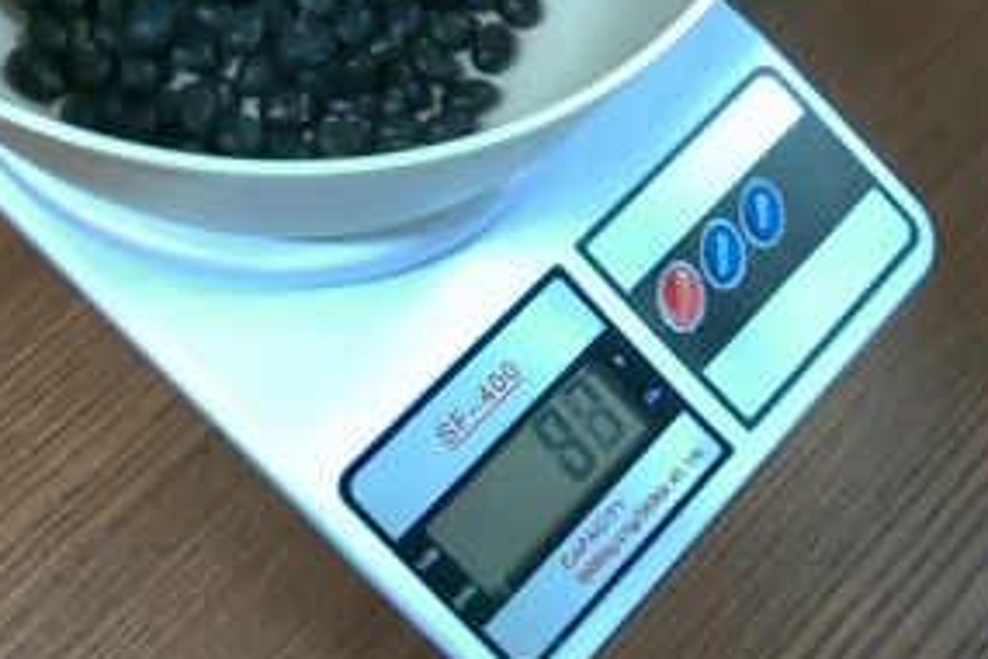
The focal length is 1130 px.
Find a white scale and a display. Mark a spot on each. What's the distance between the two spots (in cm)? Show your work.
White scale: at (507, 379), depth ≈ 23.6 cm
Display: at (563, 459), depth ≈ 23.6 cm
Offset in the image plane ≈ 2.0 cm
Depth offset = 23.6 − 23.6 = 0.0 cm
Distance = √(offset in the image plane² + depth offset²) = √(2.0² + 0.0²) = 2.0 cm
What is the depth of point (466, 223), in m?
0.230
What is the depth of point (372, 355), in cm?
23.1
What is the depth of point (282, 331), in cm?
22.8
